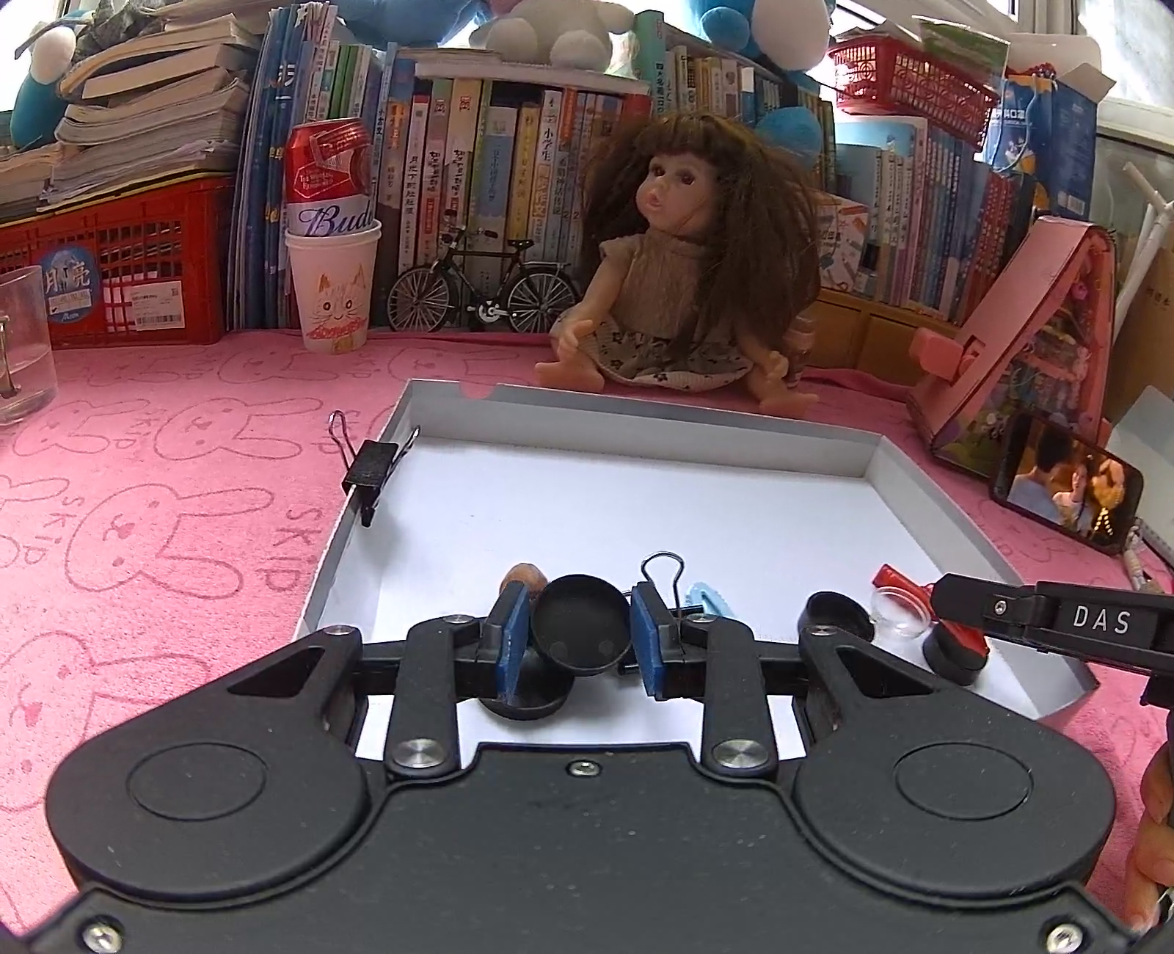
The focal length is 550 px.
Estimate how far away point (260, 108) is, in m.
0.32
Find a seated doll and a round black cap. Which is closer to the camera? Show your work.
Seated doll: pixel (686, 279), depth ~ 39.1 cm
Round black cap: pixel (580, 623), depth ~ 15.9 cm
Depths: 15.9 < 39.1
Answer: round black cap
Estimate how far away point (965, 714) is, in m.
0.06
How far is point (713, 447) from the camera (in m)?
0.32
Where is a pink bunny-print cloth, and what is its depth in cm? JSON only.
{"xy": [169, 470], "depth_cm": 23.0}
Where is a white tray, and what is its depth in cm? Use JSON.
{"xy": [910, 483], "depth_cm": 29.5}
